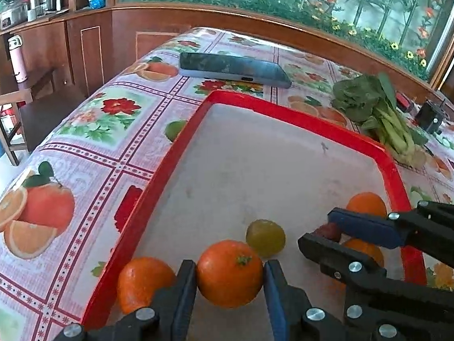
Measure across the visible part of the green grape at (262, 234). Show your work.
True span ≈ 2.7 cm
Opposite edges: (251, 222), (280, 252)
Span in the image = √((280 - 251)² + (252 - 222)²) = 42 px
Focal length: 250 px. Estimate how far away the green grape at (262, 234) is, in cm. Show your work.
Distance from the camera = focal length × true span / span in the image = 250 × 2.7 / 42 = 16.1 cm
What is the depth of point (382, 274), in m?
0.104
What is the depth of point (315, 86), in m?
0.362
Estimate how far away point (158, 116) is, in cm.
23.1
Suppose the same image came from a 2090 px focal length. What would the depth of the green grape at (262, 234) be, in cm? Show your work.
Distance from the camera = focal length × true span / span in the image = 2090 × 2.7 / 42 = 134.4 cm
